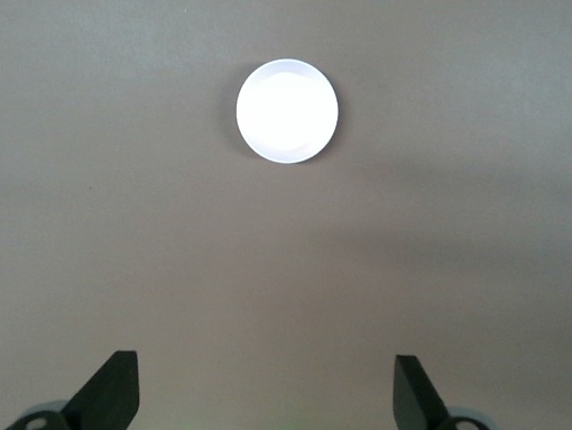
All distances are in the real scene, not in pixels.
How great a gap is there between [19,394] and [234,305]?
366 millimetres

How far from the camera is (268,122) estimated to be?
0.55 m

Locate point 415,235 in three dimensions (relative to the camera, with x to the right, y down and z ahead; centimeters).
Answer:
(17.7, 2.8, 59.2)

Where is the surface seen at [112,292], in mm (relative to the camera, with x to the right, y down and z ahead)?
(-246, 110, 620)

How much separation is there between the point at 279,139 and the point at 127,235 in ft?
0.81

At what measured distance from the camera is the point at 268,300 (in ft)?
2.03

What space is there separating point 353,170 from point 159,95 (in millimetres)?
266

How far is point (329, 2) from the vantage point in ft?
1.71

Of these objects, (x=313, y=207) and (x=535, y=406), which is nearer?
(x=313, y=207)

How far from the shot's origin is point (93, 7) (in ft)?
1.73

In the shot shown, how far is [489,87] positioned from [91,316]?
0.63m

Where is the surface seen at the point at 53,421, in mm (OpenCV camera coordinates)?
(-59, 52, 110)

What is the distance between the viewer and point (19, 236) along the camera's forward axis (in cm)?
60.1

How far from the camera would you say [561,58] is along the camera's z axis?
0.53 m

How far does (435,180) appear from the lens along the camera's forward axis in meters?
0.57

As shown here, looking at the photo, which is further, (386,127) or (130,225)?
(130,225)

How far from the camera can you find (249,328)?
63.1 centimetres

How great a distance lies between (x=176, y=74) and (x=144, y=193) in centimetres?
16.1

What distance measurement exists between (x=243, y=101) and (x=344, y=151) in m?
0.14

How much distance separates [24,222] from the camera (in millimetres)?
596

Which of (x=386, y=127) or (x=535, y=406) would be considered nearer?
(x=386, y=127)
